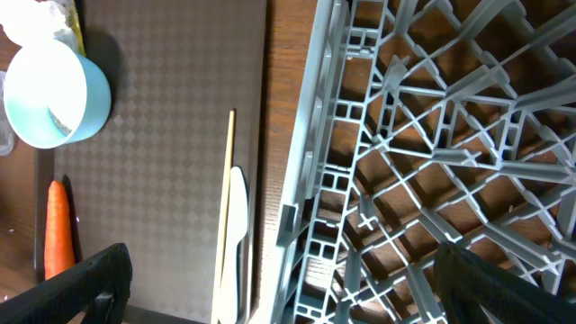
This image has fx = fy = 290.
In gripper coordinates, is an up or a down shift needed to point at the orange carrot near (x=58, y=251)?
down
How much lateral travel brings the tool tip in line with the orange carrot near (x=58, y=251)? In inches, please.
left 10.9in
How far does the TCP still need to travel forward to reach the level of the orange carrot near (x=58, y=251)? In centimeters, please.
20.1cm
